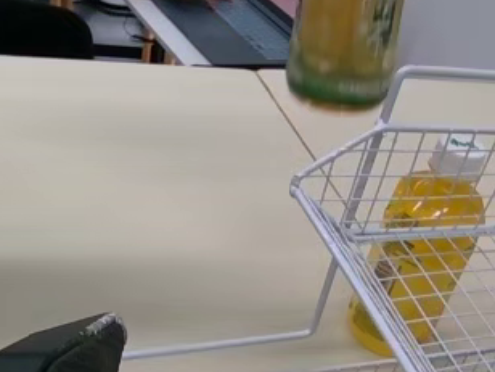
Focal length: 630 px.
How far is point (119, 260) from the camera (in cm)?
44.0
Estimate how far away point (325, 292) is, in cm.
30.1
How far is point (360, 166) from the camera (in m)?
0.26
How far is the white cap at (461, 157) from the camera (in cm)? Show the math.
Actual size ≈ 3.1 cm
Endpoints: (431, 157), (487, 157)
Size in the image = 487 − 431 = 56 px
Distance from the camera = focal length × actual size / size in the image = 630 × 3.1 / 56 = 34.9 cm
